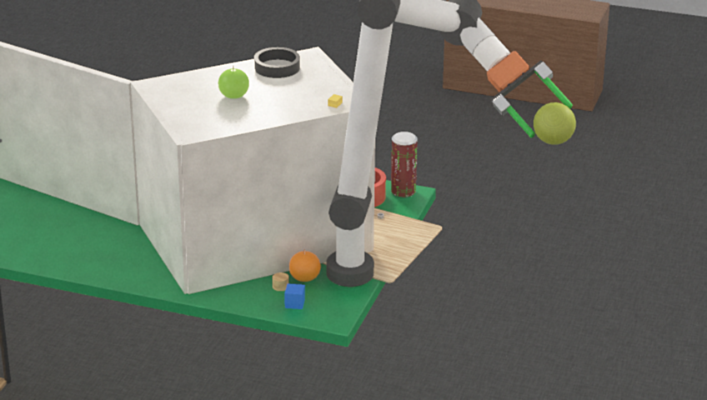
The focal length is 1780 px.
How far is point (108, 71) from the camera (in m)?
6.366
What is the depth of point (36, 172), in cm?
373.6
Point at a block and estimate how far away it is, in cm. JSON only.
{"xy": [294, 296], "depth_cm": 337.3}
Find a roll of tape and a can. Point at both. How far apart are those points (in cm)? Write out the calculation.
Roll of tape: at (277, 56), depth ≈ 356.8 cm
Can: at (403, 164), depth ≈ 370.5 cm
Offset across the image ≈ 33.6 cm
Depth offset = 370.5 - 356.8 = 13.7 cm
Total distance = √(offset across the image² + depth offset²) = √(33.6² + 13.7²) = 36.3 cm
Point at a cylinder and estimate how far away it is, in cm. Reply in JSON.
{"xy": [280, 281], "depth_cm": 342.9}
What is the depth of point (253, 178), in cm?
336.1
